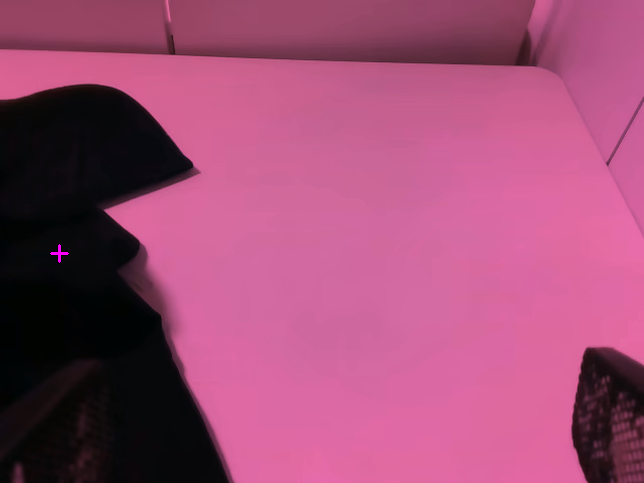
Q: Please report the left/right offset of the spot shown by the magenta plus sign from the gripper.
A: Roughly 18.8cm left.
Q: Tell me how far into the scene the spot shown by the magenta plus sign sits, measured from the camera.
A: 45.7cm.
